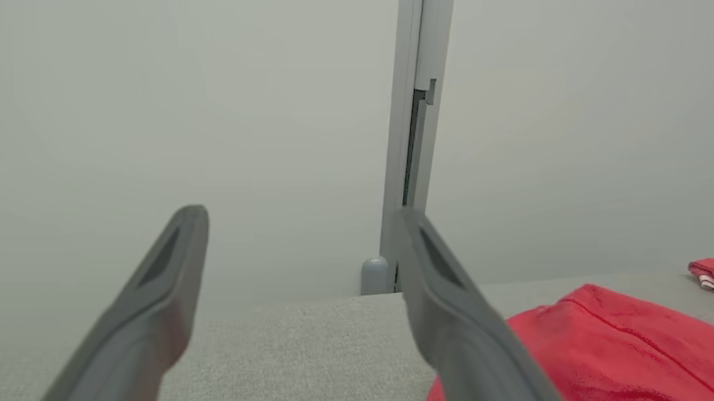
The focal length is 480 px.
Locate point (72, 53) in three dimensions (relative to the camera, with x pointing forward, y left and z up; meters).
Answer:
(0.515, 0.325, 0.168)

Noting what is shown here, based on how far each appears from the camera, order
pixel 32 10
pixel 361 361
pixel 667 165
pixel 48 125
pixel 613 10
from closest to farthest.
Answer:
pixel 361 361
pixel 32 10
pixel 48 125
pixel 613 10
pixel 667 165

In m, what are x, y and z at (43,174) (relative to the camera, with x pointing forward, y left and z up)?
(0.559, 0.387, 0.032)

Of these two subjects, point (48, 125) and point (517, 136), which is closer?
point (48, 125)

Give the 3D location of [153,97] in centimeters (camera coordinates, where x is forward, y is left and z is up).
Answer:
(55.6, 24.4, 12.3)

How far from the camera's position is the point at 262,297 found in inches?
27.45

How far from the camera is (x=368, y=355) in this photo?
34.4 cm

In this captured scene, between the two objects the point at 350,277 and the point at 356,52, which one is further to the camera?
the point at 350,277

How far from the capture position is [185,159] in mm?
595

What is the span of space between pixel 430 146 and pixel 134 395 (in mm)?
630

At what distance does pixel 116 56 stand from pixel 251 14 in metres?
0.164

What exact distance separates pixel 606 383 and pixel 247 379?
21.0cm

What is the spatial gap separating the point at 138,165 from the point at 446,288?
58.2 cm

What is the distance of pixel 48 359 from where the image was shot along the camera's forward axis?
12.87 inches

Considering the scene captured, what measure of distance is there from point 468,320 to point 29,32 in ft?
1.980

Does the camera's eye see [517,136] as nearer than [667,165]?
Yes

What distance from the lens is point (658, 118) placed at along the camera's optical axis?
73.4cm

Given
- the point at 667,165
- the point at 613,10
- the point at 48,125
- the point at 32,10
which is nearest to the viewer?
the point at 32,10

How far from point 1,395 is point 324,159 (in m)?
0.437

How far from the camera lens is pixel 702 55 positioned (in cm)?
70.9

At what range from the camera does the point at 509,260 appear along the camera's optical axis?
78.0 cm

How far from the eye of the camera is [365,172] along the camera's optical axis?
2.170 ft

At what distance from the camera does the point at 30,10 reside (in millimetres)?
488
